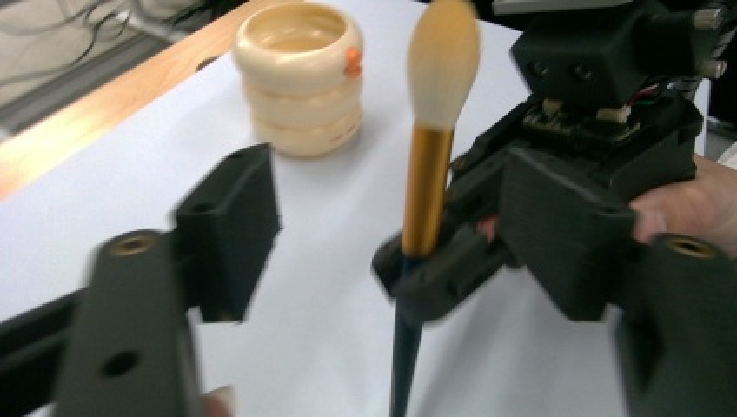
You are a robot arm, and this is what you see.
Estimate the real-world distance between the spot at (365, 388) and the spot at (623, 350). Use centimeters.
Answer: 18.6
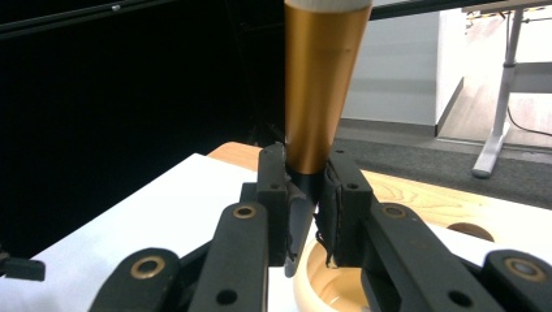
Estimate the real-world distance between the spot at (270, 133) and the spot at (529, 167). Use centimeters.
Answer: 124.2
